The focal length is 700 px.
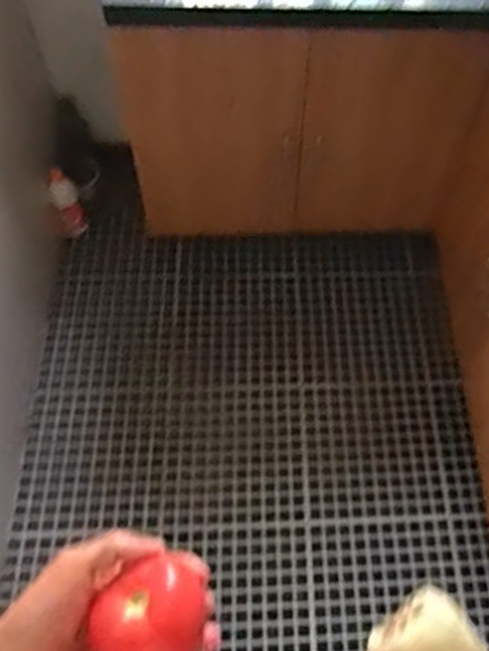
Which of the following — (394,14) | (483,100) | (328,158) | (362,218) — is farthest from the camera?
(362,218)

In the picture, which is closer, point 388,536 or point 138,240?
point 388,536

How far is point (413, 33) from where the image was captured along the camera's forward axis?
3.663ft

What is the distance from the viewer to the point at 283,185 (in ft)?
4.898

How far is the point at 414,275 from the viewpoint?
65.80 inches

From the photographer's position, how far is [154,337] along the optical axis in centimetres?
164.4

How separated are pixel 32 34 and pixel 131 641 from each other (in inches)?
51.58

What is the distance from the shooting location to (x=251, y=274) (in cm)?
169.9

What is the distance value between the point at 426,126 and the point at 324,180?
0.252 metres

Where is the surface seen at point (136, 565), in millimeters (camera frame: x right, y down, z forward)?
(-73, 162, 513)

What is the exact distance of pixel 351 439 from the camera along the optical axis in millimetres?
1523

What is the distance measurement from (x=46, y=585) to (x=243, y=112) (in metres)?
0.997

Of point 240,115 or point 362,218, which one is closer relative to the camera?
point 240,115

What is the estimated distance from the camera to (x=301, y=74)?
1.200 metres

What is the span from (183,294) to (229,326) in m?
0.136

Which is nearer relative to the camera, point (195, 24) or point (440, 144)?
point (195, 24)

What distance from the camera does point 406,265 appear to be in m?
1.679

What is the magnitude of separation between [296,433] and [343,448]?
10.7cm

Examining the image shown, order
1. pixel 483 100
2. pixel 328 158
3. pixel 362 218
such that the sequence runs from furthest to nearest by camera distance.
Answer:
pixel 362 218
pixel 328 158
pixel 483 100

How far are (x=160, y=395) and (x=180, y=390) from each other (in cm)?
4.5

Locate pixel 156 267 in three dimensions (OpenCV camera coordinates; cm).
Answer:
(-21.1, -14.3, 170.6)

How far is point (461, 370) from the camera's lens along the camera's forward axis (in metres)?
1.491

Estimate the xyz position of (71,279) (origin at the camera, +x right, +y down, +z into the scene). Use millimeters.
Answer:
(-406, -113, 1697)
